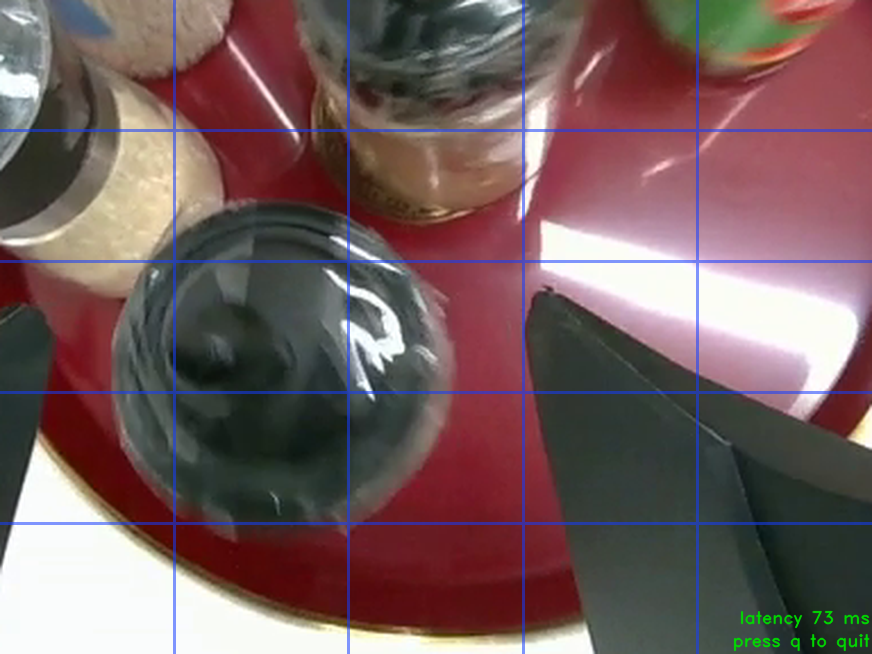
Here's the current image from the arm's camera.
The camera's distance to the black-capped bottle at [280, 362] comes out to 160 mm.
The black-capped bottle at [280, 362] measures 68 mm across.
